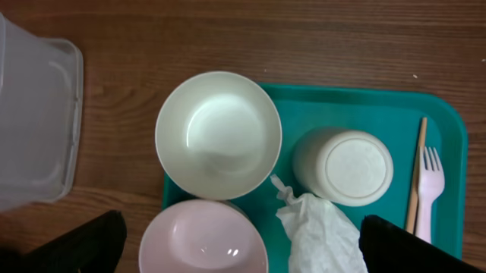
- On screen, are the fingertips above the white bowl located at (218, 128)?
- No.
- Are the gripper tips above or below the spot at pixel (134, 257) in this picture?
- In the picture, the gripper tips are above the spot at pixel (134, 257).
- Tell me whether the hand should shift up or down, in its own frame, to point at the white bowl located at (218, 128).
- Go down.
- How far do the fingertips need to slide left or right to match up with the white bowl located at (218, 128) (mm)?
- 28 millimeters left or so.
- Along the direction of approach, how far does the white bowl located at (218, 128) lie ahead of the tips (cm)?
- About 18.0 centimeters.
